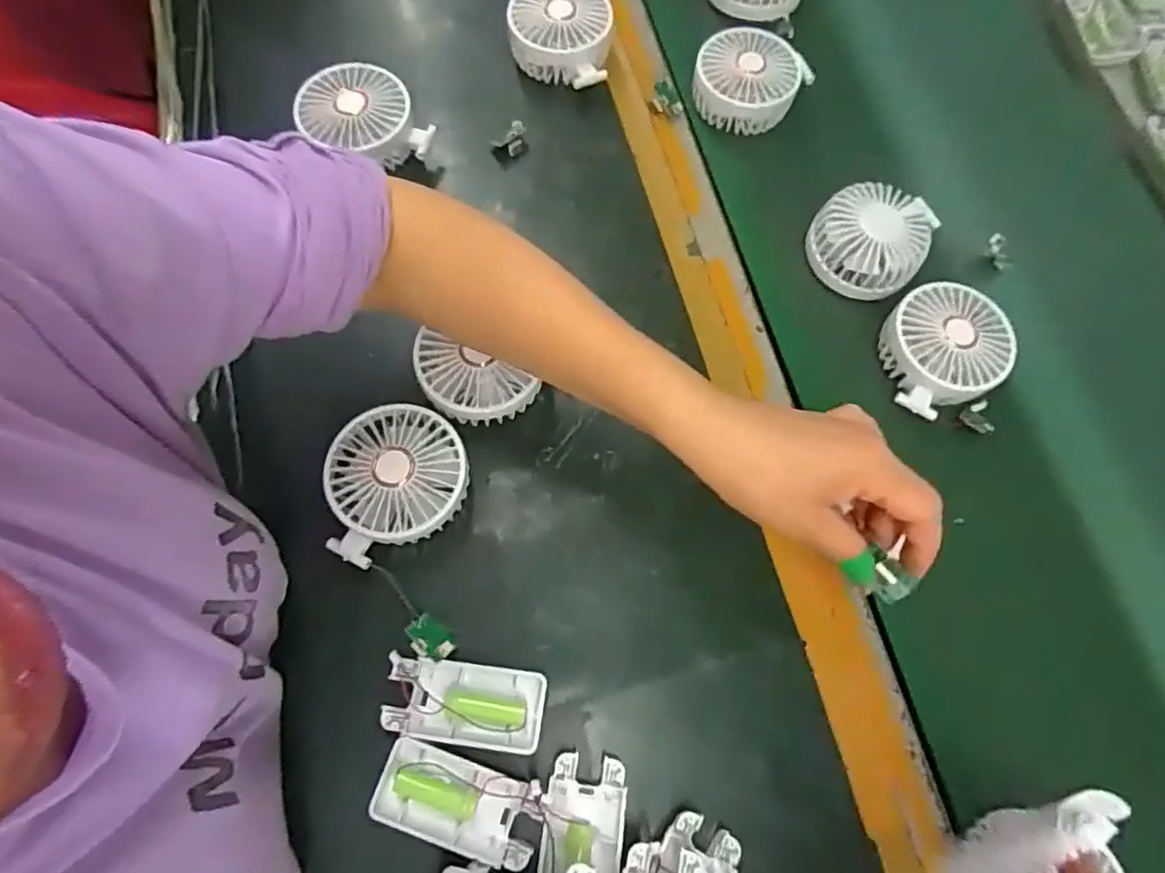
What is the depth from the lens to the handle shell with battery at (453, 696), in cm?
40.7
